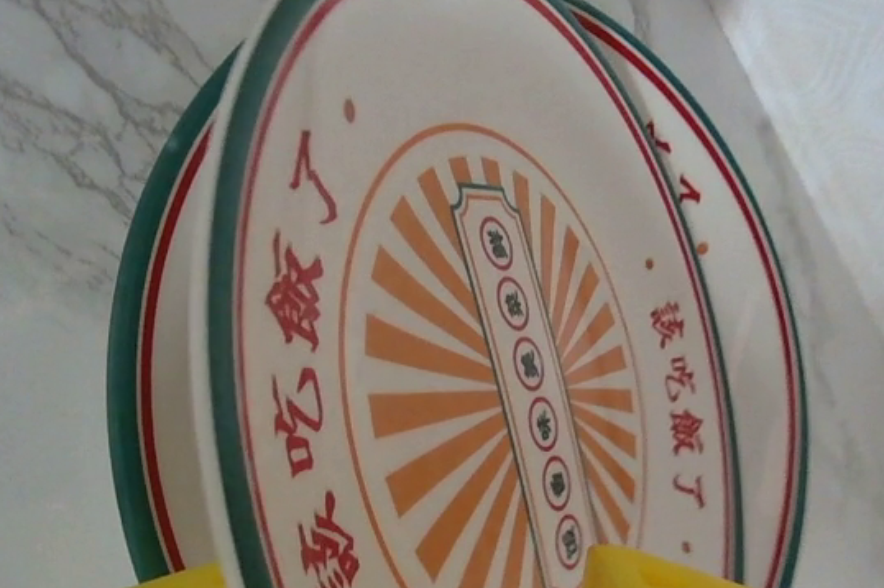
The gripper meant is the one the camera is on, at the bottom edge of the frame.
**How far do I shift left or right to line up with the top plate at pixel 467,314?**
Right by 2 mm

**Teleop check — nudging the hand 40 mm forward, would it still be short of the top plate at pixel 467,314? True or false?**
True

